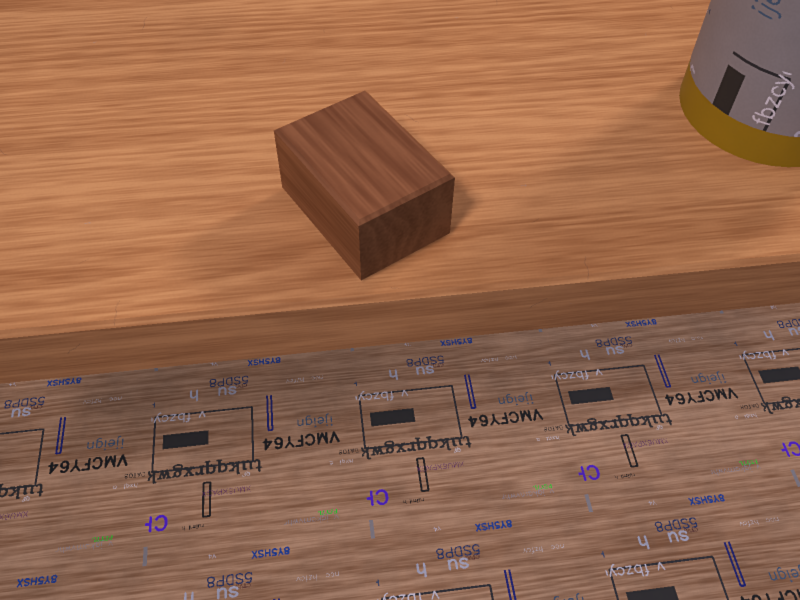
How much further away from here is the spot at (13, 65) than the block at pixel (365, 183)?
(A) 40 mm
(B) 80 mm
B
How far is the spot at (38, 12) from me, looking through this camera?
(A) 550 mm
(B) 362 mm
B
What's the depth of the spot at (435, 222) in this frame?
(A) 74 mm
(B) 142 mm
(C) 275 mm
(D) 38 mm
C
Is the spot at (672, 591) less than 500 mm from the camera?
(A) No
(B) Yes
A
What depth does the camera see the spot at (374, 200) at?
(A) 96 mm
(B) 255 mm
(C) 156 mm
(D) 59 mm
B
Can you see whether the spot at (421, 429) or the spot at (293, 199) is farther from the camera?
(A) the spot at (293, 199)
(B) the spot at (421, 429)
B
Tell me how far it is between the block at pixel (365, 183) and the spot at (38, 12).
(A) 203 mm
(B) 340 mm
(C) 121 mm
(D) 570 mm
A
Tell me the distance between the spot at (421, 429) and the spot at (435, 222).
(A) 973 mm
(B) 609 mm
A
